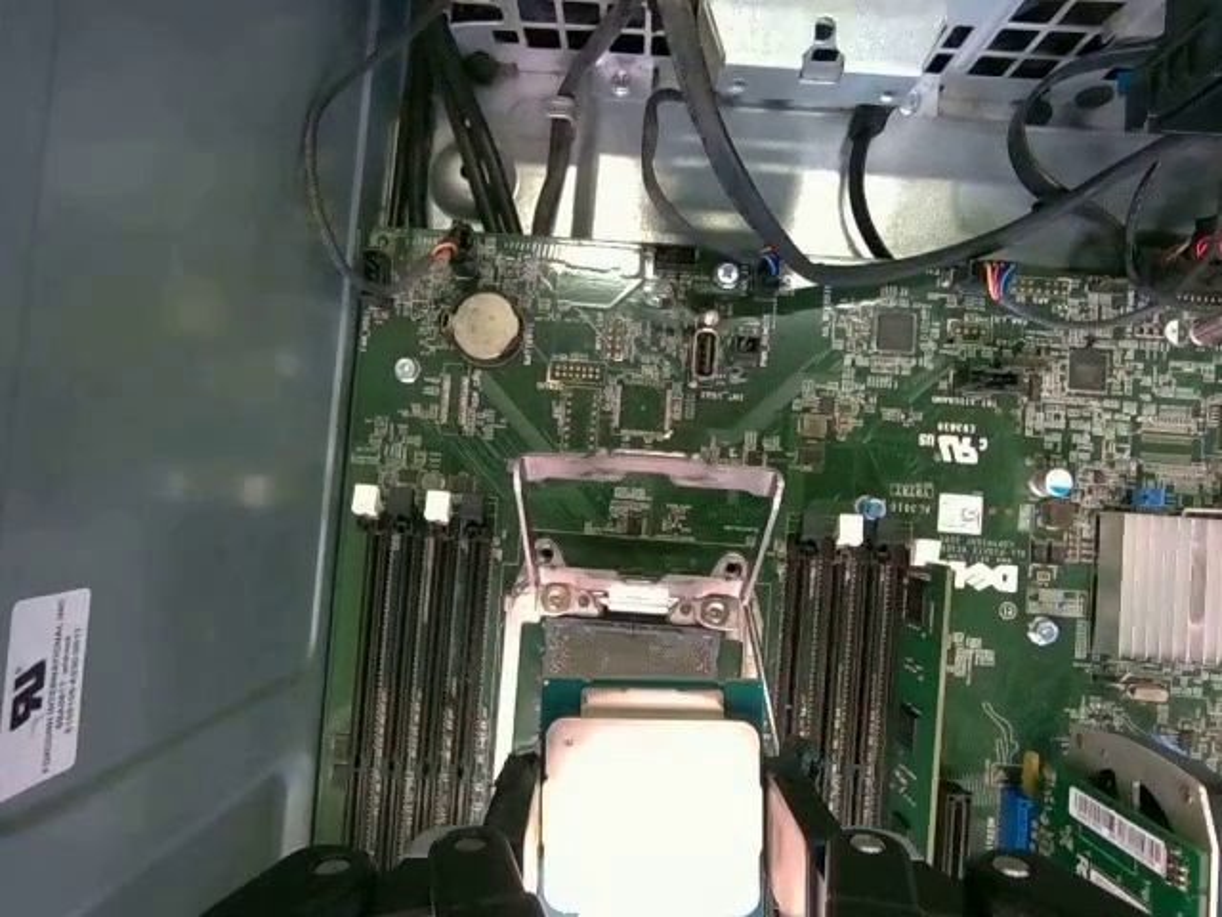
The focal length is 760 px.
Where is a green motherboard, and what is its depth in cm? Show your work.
Position in the image: (913, 411)
Endpoints: (339, 547), (1099, 560)
Apparent size = sqrt((1099 - 339)**2 + (560 - 547)**2) = 760 px
Physical size ~ 22.7 cm
Depth = focal length * physical size / apparent size = 760 * 22.7 / 760 = 22.7 cm
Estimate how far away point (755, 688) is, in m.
0.156
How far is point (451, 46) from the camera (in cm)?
23.7
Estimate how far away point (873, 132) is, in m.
0.238
